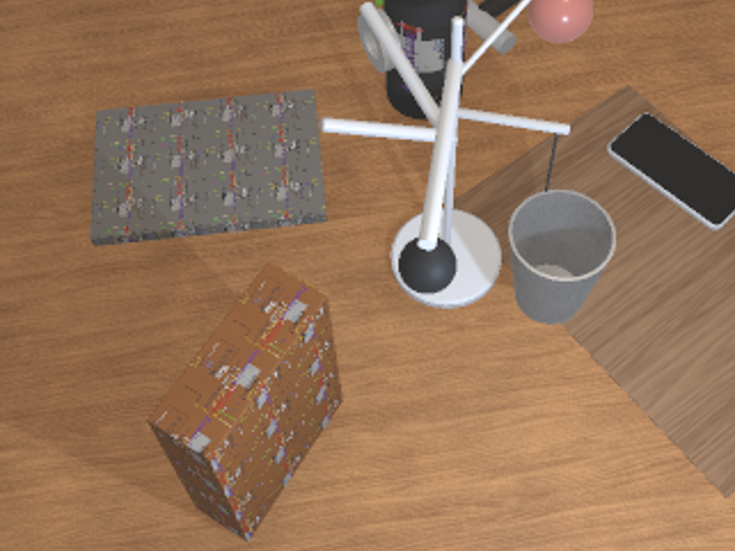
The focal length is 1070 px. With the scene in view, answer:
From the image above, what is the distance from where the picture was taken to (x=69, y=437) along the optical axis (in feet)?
3.408

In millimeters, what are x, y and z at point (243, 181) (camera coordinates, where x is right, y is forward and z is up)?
(-133, 1153, 101)

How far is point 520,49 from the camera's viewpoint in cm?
124.9

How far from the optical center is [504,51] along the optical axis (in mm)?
1241

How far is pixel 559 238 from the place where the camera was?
0.972 metres

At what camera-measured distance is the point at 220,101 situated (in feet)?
3.958

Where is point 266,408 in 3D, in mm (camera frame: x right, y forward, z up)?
(-79, 853, -103)

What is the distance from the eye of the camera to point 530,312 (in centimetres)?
97.1

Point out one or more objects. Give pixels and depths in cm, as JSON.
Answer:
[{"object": "cup", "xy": [557, 248], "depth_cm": 98.4}]

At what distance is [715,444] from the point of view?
1011mm

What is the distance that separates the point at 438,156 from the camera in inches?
30.67
